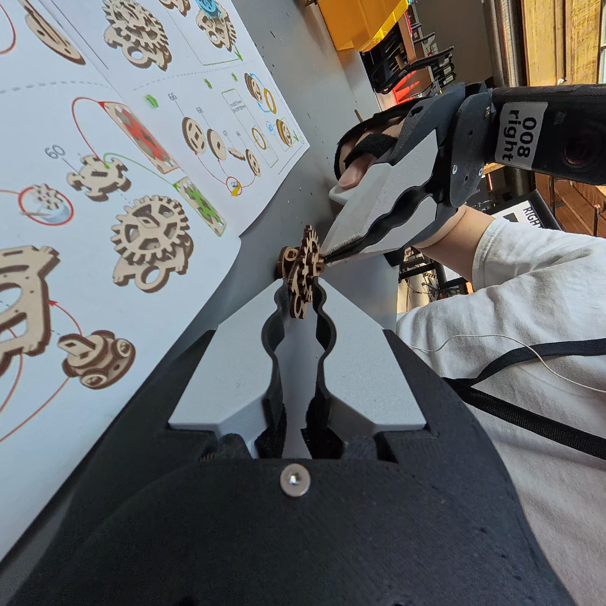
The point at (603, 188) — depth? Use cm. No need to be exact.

approx. 434cm

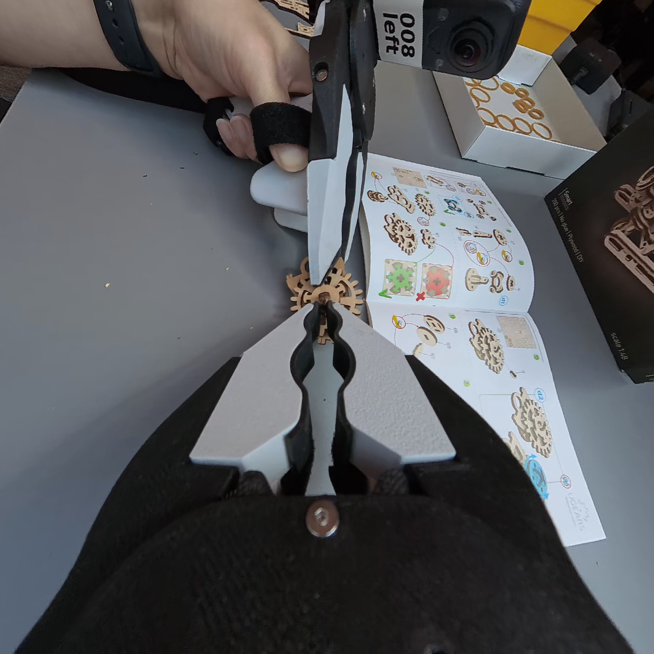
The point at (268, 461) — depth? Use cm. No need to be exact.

approx. 7cm

